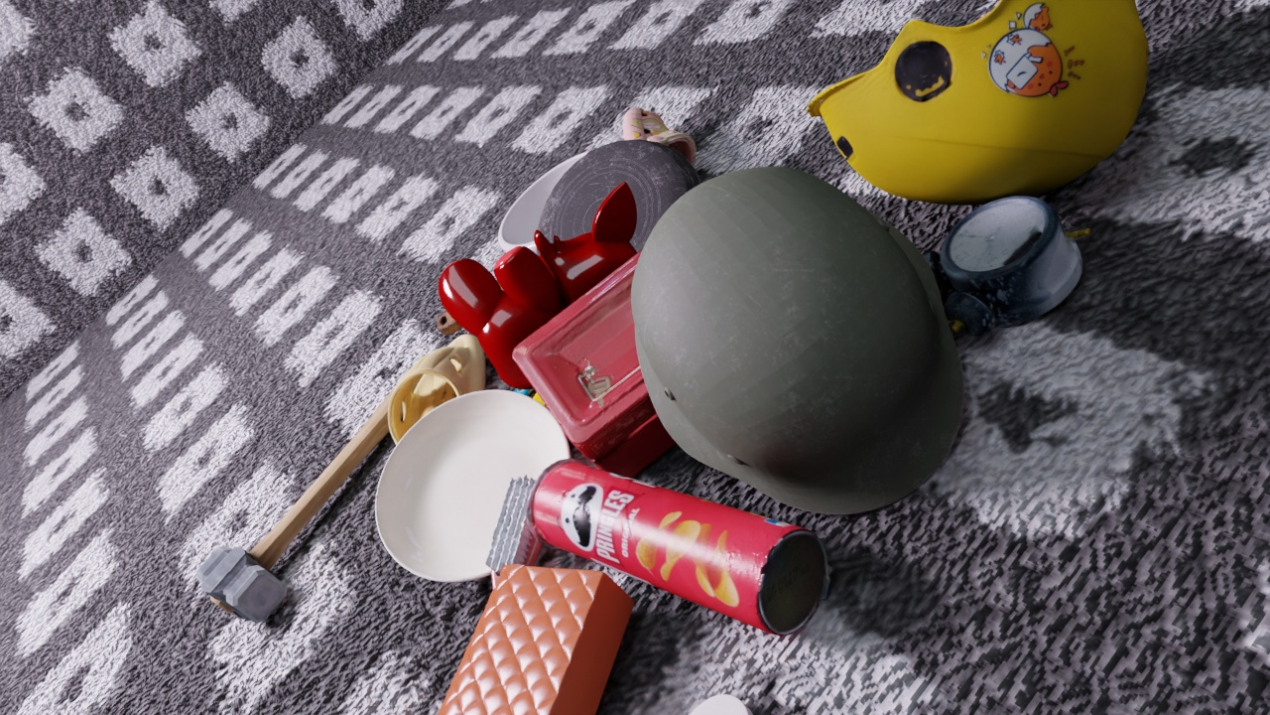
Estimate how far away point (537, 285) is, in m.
0.784
